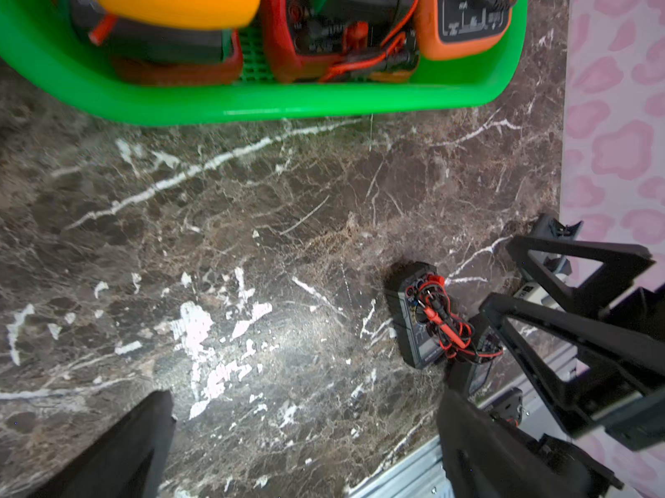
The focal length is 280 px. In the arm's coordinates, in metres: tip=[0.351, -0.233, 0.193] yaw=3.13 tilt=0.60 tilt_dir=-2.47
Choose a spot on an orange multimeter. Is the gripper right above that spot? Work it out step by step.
Orange multimeter: at (459, 26)
Where the gripper would land: (211, 288)
Offset right in the picture ≈ 0.170 m
Offset up in the picture ≈ 0.195 m
Picture right, in the arm's axes = (cos(yaw), sin(yaw)) = (cos(3.13), sin(3.13)) = (-1.000, 0.012)
Picture up, in the arm's axes = (-sin(yaw), cos(yaw)) = (-0.012, -1.000)
Move = offset right × picture right + offset up × picture up = 0.170 × (-1.000, 0.012) + 0.195 × (-0.012, -1.000) = (-0.172, -0.193) m
New position = tip + move = (0.351, -0.233) + (-0.172, -0.193) = (0.179, -0.426) m
Length of the move = √((-0.172)² + (-0.193)²) = 0.259 m
Lined up (within 0.02 m)? 0.259 ≥ 0.02, so no
